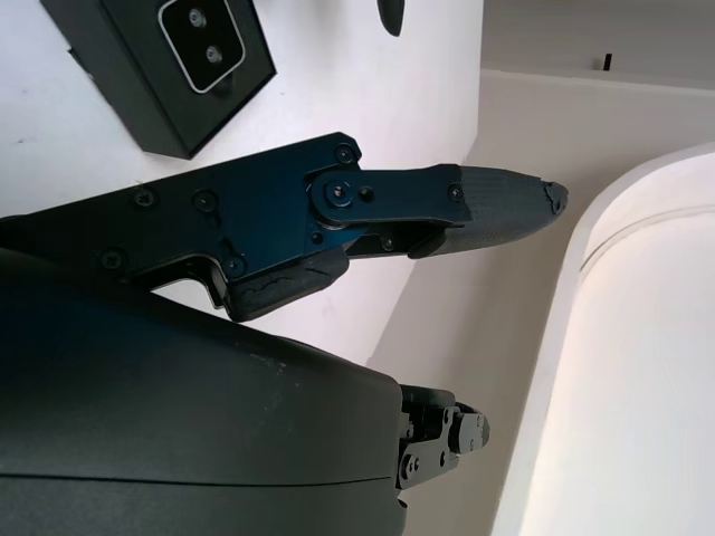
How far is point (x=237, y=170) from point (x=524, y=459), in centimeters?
Approx. 49.8 cm
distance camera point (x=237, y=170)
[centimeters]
Approx. 8.4 cm
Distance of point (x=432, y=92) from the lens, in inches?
Approx. 26.2 in
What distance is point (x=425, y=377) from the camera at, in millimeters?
Approx. 712 mm
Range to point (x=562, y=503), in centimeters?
Approx. 56.6 cm
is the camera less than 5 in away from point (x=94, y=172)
No
